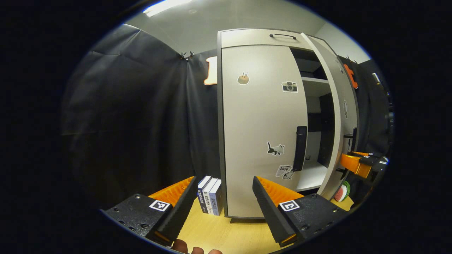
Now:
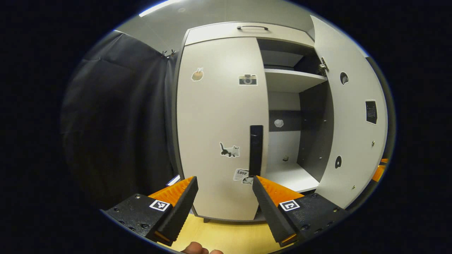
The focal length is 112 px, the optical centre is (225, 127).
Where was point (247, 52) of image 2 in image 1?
[285, 61]
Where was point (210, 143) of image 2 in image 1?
[258, 143]
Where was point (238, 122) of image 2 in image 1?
[284, 124]
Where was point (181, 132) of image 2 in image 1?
[227, 133]
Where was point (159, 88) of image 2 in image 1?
[181, 89]
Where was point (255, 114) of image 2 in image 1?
[297, 116]
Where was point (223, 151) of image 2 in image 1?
[270, 150]
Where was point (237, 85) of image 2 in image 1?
[282, 91]
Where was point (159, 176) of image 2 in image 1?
[181, 178]
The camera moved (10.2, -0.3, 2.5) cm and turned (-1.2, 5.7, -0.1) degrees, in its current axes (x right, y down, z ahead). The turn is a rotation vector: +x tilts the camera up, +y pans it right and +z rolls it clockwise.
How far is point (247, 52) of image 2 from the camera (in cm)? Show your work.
In image 1: (285, 61)
Lens distortion: too large to triangulate
Estimated depth: about 24.3 cm
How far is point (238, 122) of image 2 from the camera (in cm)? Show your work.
In image 1: (284, 124)
Lens distortion: too large to triangulate
Estimated depth: about 27.0 cm
